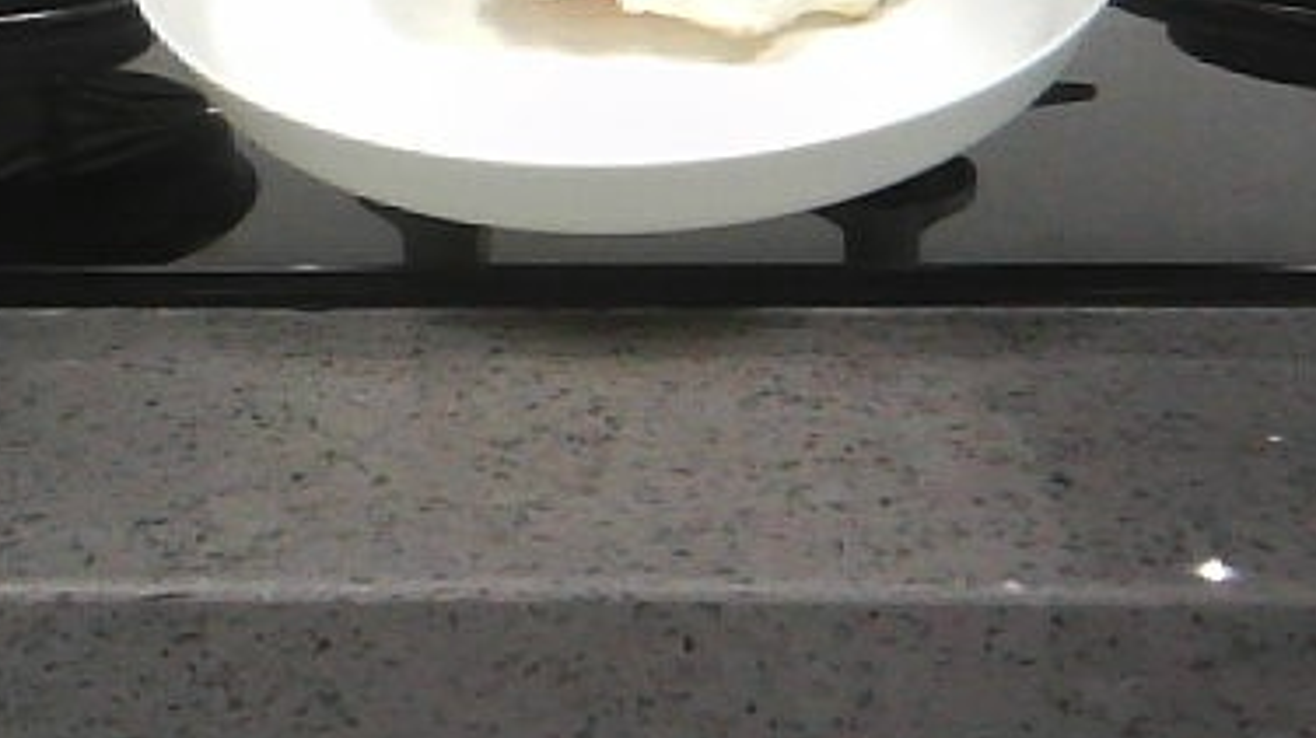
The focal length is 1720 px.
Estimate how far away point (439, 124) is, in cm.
29.6
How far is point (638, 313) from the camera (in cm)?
31.1
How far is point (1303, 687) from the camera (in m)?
0.23
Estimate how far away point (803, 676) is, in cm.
23.5
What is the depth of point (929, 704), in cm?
23.7
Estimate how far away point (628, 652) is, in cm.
23.5
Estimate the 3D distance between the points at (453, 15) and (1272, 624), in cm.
18.1
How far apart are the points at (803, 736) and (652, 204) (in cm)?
8.0
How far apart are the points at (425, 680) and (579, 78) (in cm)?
11.5
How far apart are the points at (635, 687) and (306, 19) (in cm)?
15.0
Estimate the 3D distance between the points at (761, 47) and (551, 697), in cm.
12.8
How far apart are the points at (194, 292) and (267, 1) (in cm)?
6.1
